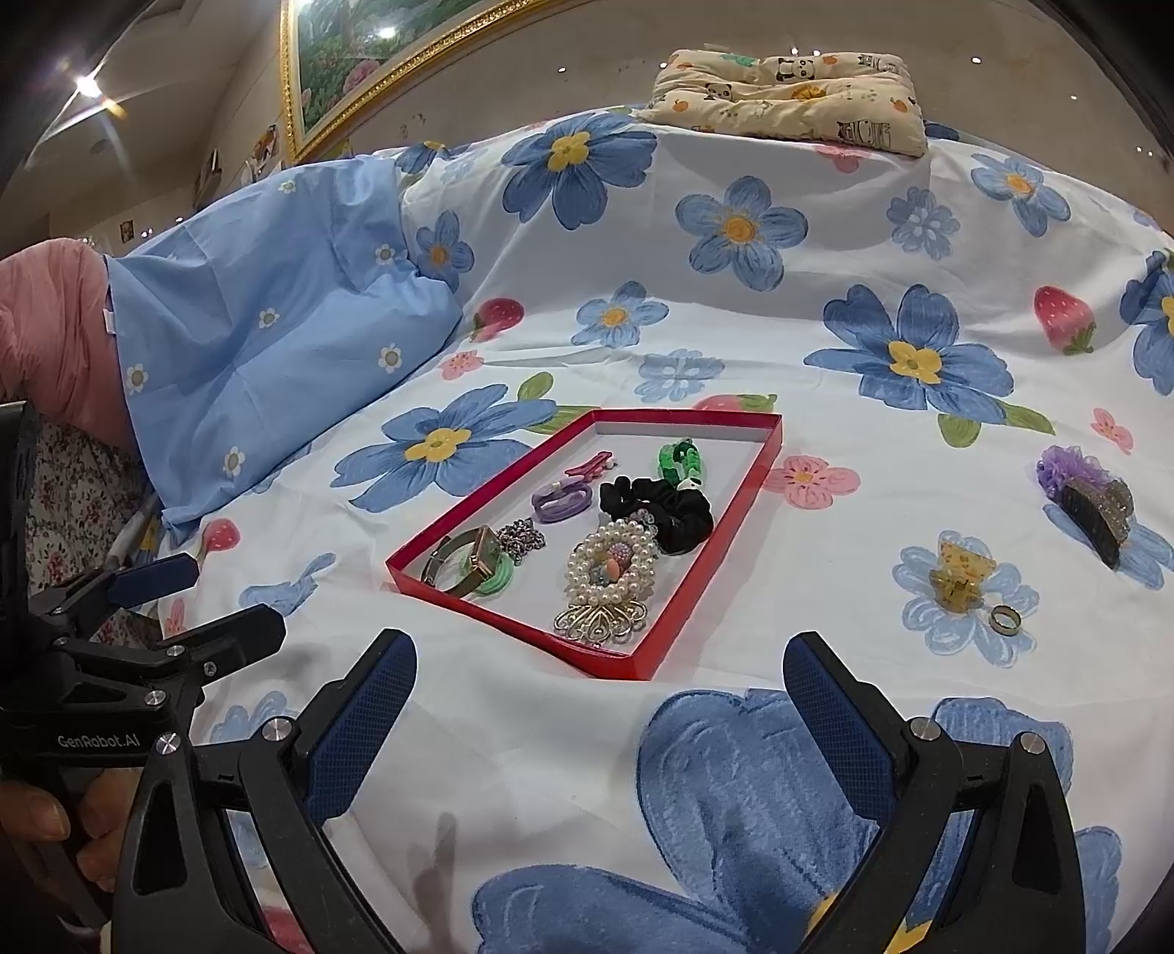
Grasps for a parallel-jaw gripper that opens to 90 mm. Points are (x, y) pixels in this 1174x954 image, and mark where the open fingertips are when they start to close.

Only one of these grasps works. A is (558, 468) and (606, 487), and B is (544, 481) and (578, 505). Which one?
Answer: B

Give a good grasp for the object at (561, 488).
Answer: [[536, 485], [583, 506]]

